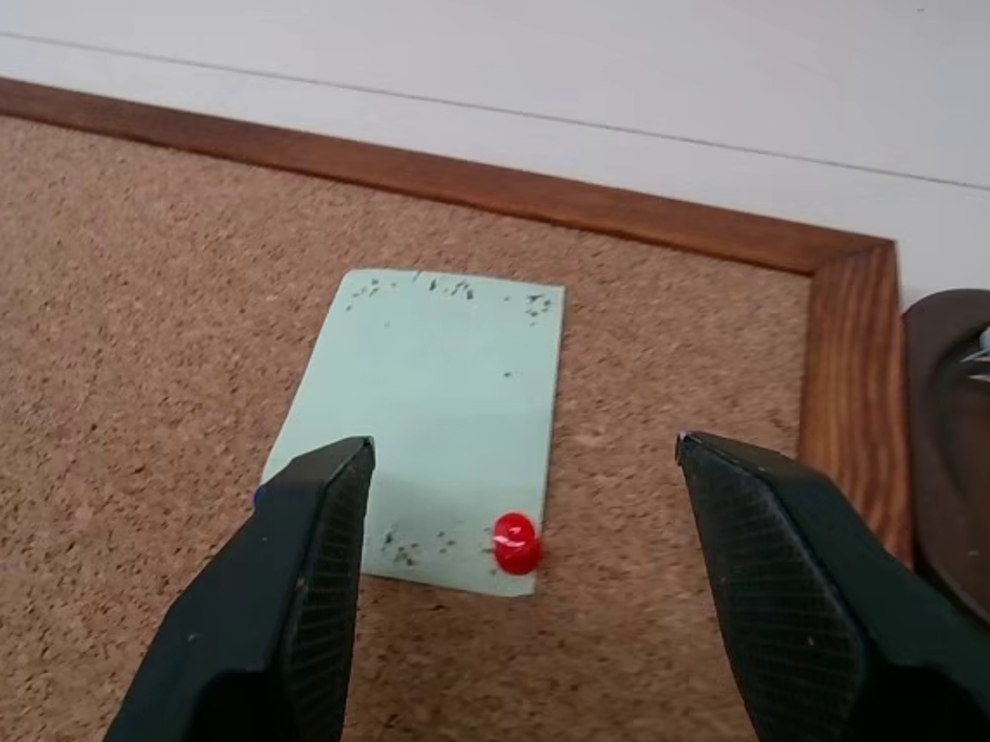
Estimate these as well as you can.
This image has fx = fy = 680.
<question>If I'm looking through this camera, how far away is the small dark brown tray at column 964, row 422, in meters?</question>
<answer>0.129 m</answer>
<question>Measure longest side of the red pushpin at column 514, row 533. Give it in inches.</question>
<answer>0.4 in</answer>
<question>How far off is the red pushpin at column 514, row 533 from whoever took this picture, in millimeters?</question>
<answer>109 mm</answer>
